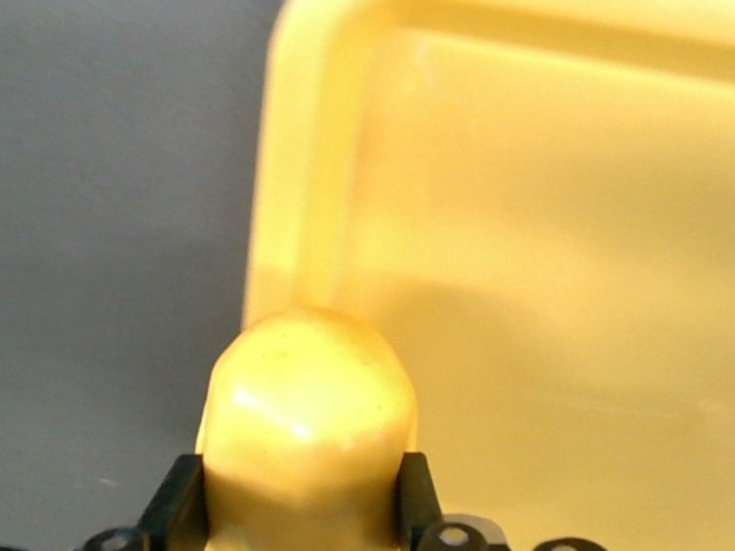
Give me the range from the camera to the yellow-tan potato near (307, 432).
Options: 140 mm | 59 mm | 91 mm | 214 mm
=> 140 mm
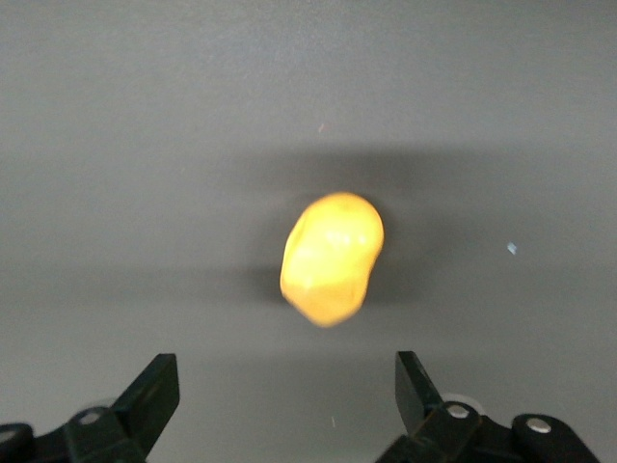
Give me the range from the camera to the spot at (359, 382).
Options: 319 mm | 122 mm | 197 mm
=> 319 mm
